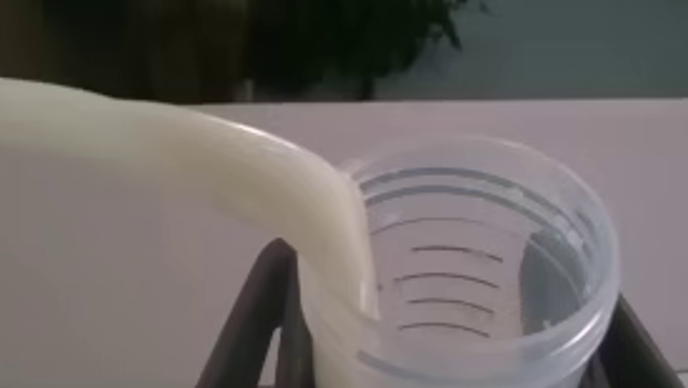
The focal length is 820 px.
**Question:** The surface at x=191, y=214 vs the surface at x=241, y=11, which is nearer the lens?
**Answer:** the surface at x=191, y=214

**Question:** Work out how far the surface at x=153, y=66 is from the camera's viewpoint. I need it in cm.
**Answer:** around 373 cm

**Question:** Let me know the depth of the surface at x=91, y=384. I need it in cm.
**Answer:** around 108 cm

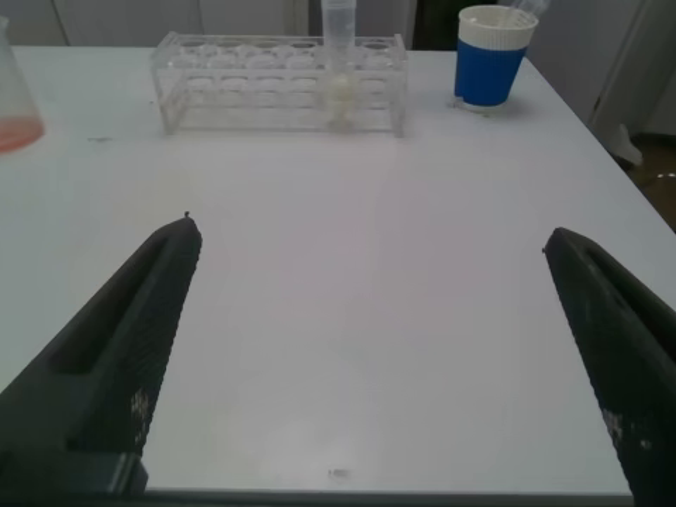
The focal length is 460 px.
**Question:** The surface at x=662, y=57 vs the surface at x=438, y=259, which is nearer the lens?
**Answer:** the surface at x=438, y=259

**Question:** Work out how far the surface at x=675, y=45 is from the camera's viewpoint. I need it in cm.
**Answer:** around 155 cm

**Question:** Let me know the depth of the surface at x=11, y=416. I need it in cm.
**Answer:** around 7 cm

